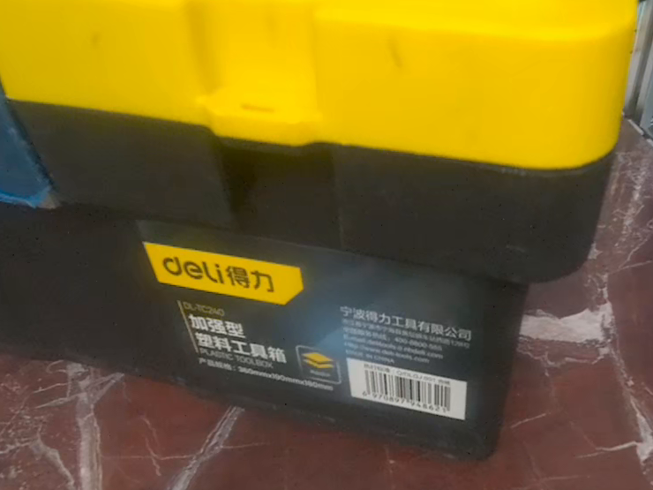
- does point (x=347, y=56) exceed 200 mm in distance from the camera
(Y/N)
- N
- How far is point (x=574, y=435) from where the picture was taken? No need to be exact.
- 220 mm
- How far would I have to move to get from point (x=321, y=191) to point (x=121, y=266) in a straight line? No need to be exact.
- 95 mm
